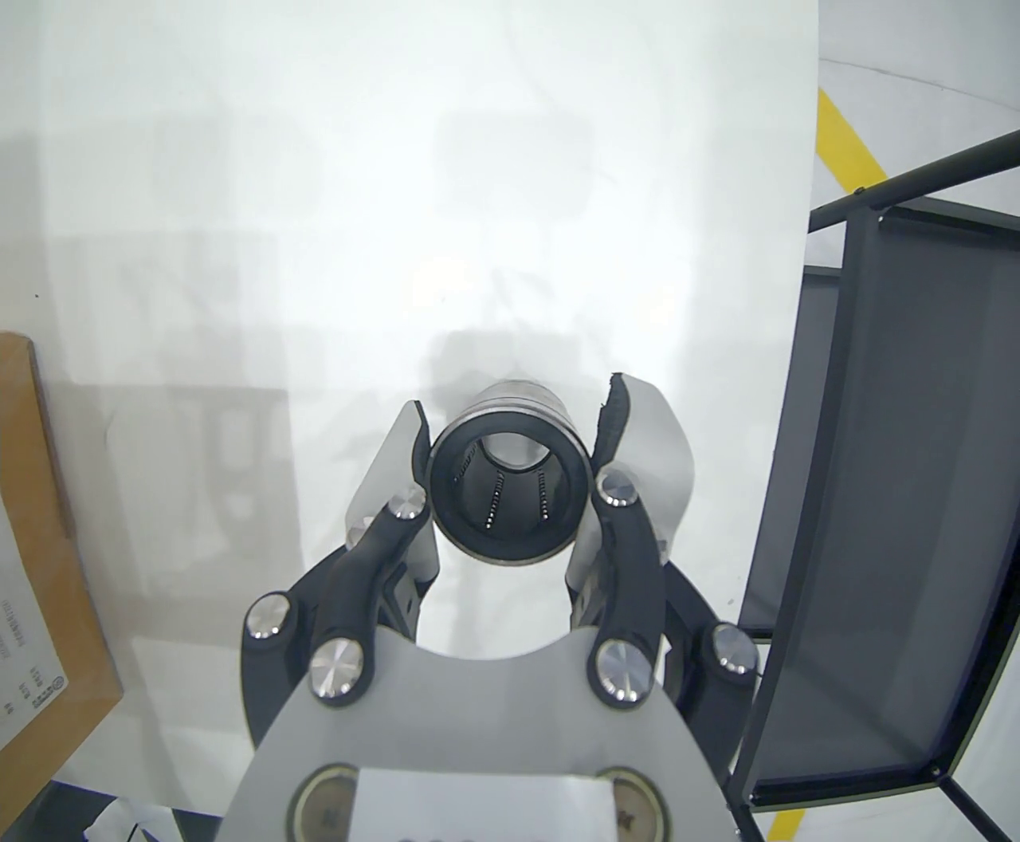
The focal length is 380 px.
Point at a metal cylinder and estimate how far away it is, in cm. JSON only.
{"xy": [532, 504], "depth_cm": 12.1}
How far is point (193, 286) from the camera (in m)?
0.173
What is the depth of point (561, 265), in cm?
17.3
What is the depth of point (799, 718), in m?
0.454
